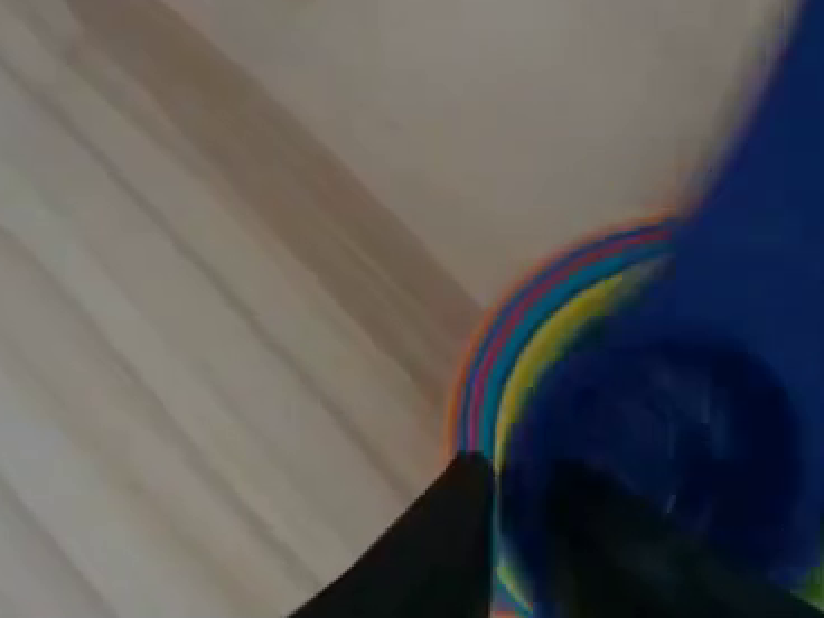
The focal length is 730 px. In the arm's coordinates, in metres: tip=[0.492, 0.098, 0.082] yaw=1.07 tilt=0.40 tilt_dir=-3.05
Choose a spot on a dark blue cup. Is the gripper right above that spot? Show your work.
Dark blue cup: pixel (697, 437)
Going straight down, the gripper lands at: (580, 433)
Offset right in the picture ≈ 0.026 m
Offset up in the picture ≈ 0.007 m
Picture right, in the arm's axes = (cos(yaw), sin(yaw)) = (cos(1.07), sin(1.07)) = (0.480, 0.877)
Picture up, in the arm's axes = (-sin(yaw), cos(yaw)) = (-0.877, 0.480)
Move = offset right · picture right + offset up · picture up = 0.026 · (0.480, 0.877) + 0.007 · (-0.877, 0.480) = (0.006, 0.026) m
Target = tip + move = (0.492, 0.098) + (0.006, 0.026) = (0.498, 0.124) m
Distance to move = √(0.006² + 0.026²) = 0.027 m
Lined up (within 0.02 m)? 0.027 ≥ 0.02, so no
